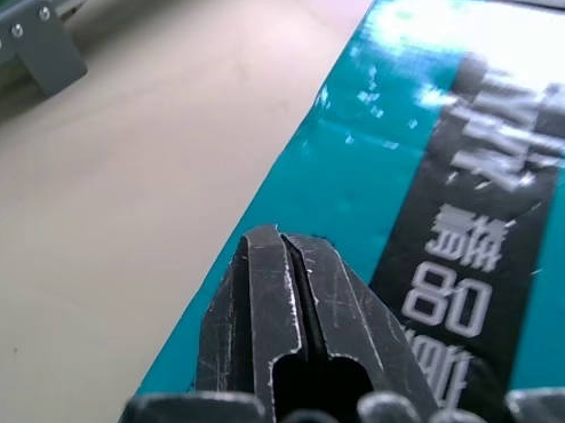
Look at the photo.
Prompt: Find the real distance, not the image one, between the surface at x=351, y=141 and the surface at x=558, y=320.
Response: 82mm

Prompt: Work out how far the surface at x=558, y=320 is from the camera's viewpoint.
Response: 121mm

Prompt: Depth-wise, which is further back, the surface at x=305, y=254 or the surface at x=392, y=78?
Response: The surface at x=392, y=78

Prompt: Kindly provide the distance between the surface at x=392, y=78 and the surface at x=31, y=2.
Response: 250mm

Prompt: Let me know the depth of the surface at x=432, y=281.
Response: 129mm

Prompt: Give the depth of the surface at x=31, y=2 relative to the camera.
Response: 287mm

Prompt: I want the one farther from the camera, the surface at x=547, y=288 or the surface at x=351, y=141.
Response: The surface at x=351, y=141

